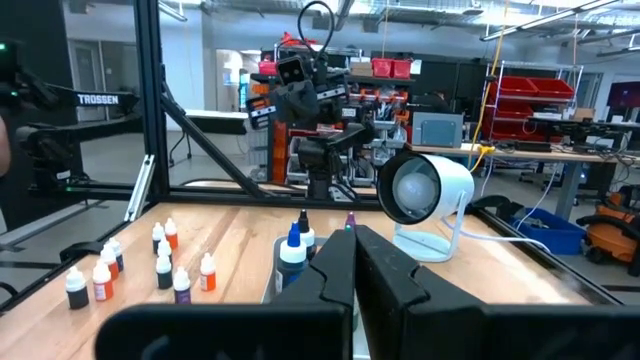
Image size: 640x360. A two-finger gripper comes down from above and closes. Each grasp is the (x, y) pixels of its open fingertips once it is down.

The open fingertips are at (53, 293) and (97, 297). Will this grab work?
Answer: Yes

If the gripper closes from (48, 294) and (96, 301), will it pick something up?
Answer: Yes

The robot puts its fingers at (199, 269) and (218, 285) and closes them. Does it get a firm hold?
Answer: Yes

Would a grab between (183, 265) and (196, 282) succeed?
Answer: No

